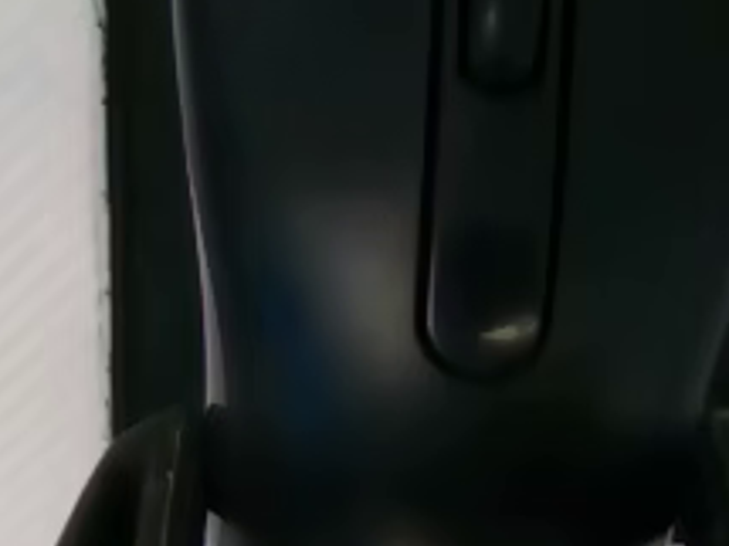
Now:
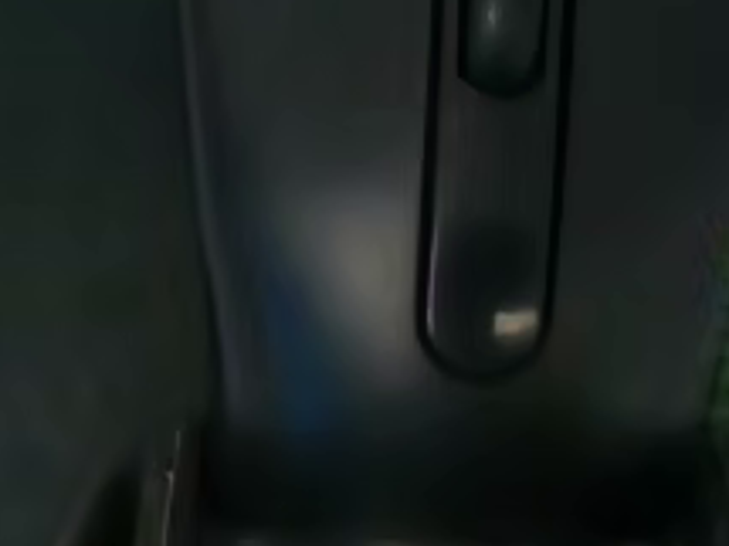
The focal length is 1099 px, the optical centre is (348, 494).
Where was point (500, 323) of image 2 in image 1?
moved
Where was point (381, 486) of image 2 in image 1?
on the gripper
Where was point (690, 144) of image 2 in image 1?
on the gripper
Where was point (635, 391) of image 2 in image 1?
on the gripper
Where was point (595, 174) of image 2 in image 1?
on the gripper
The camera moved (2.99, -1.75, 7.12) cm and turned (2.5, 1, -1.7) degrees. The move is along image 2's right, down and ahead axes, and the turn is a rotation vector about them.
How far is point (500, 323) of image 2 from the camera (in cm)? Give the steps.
In image 1: it moved, so can't triangulate
Depth by eye ≈ 9.7 cm
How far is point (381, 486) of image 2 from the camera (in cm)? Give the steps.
In image 1: it moves with the camera, so can't triangulate
Depth by eye ≈ 10.5 cm
